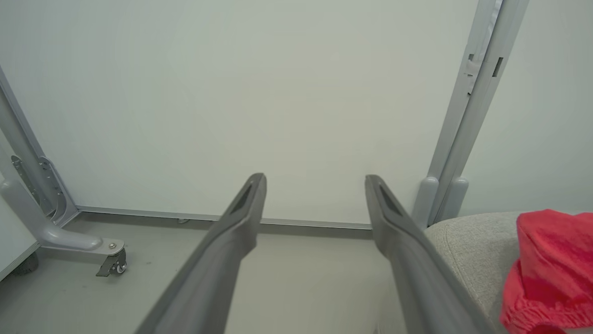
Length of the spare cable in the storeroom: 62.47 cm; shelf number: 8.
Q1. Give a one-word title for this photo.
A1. Gripper

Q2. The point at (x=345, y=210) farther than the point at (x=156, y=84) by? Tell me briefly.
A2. 11.9cm farther.

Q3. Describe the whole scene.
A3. A pair of dark gripper fingers reaches in from the bottom of the view, with nothing held between them. Large white panels with grey metal frames fill the background above a plain grey floor, and a metal foot with a caster wheel stands at the left. At the lower right, a bright red cloth lies on a light grey padded surface.

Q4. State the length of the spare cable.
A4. The spare cable is 62.47 cm long.

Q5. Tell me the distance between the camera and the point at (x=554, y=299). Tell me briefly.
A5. Approximately 15.3cm.

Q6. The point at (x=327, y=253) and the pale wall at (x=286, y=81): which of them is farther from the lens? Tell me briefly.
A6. It's the point at (x=327, y=253).

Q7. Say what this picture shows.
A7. Two dark gripper fingers point towards a large white panel, with a red cloth on a grey padded surface at the lower right.

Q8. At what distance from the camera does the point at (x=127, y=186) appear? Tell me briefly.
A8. About 60.3cm from the camera.

